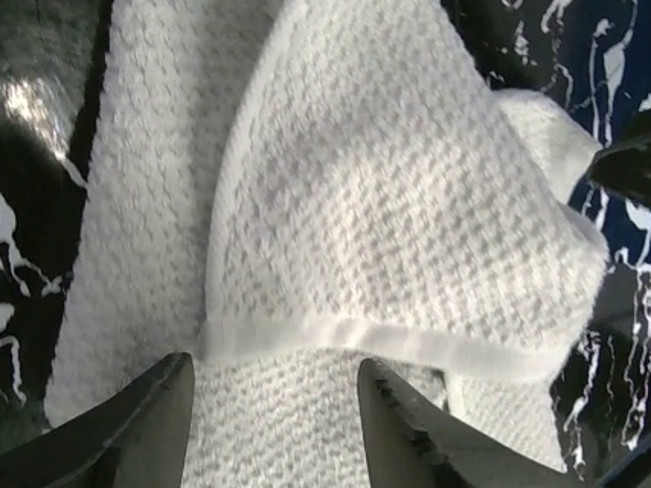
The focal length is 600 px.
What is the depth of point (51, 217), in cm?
14.0
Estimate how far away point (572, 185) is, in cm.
23.5
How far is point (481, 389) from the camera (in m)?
0.198
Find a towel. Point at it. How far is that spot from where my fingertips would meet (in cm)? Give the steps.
Where the fingertips would meet: at (275, 377), depth ~ 14.9 cm
Towel: at (319, 199), depth ~ 14.1 cm
Forward = object depth - fingertip depth = 14.1 - 14.9 = -0.8 cm
Right of the fingertips ~ 1.1 cm
Down from the fingertips ~ -4.3 cm
Distance = sqrt(forward**2 + right**2 + down**2) = sqrt((-0.8)**2 + 1.1**2 + (-4.3)**2) = 4.5 cm
